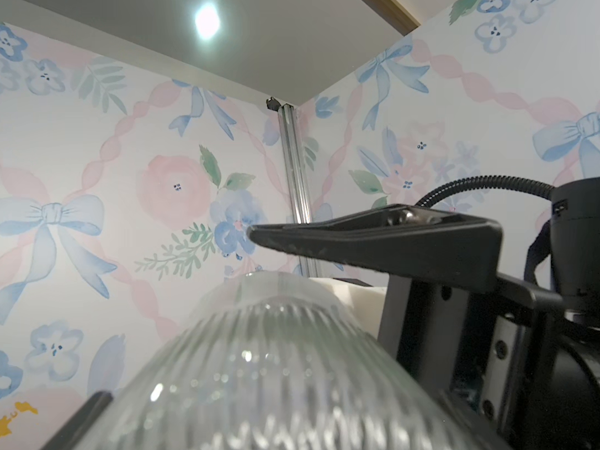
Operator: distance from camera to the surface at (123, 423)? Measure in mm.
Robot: 67mm
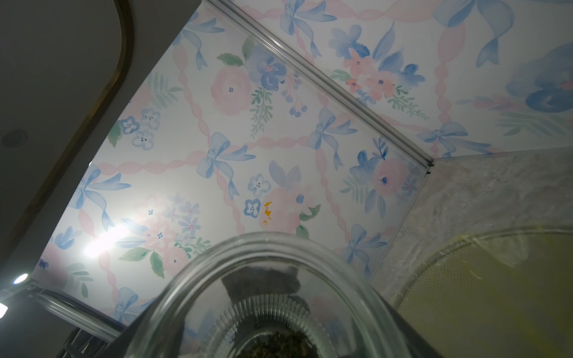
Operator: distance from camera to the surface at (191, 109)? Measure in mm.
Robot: 626mm
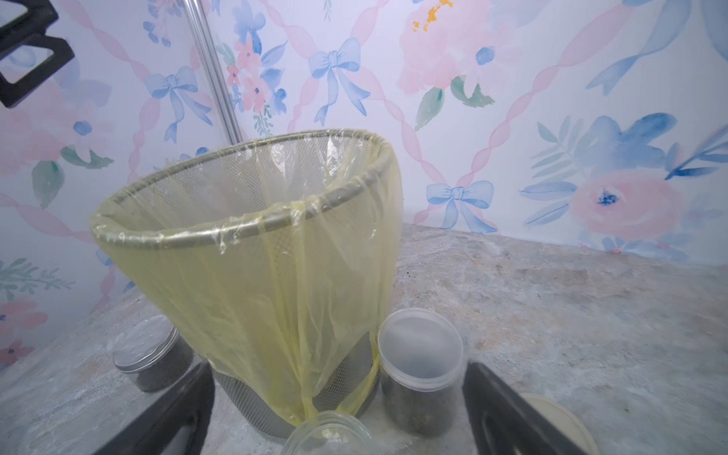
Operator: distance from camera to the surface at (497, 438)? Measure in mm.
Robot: 84mm
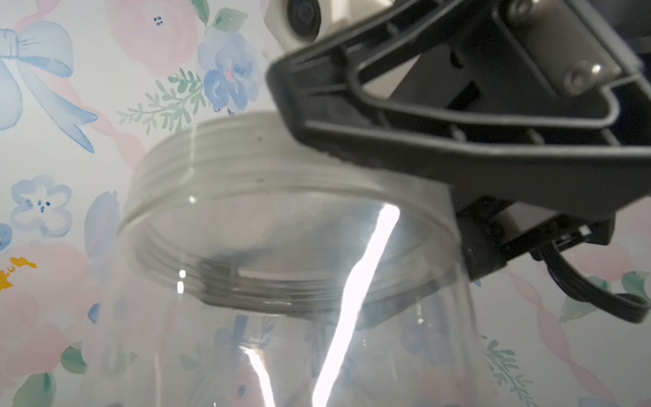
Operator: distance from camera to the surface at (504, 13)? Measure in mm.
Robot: 94mm
